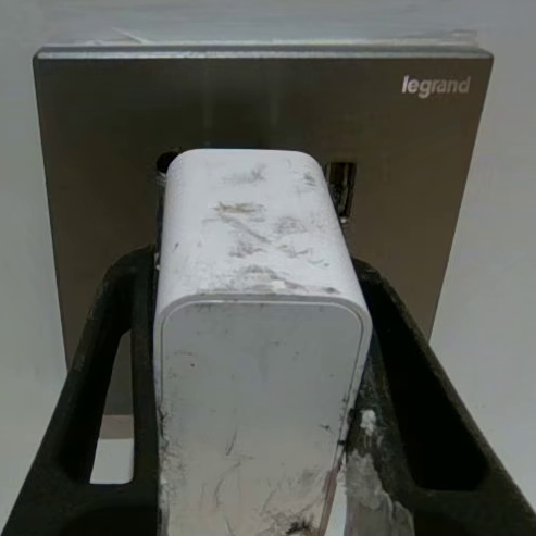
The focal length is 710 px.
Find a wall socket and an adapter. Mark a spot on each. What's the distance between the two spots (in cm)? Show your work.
Wall socket: at (420, 153), depth ≈ 13.8 cm
Adapter: at (253, 338), depth ≈ 9.7 cm
Difference in the image plane ≈ 5.0 cm
Depth difference = 13.8 - 9.7 = 4.1 cm
Distance = √(difference in the image plane² + depth difference²) = √(5.0² + 4.1²) = 6.5 cm
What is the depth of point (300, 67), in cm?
12.9
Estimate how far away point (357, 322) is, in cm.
9.6
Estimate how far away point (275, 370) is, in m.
0.100
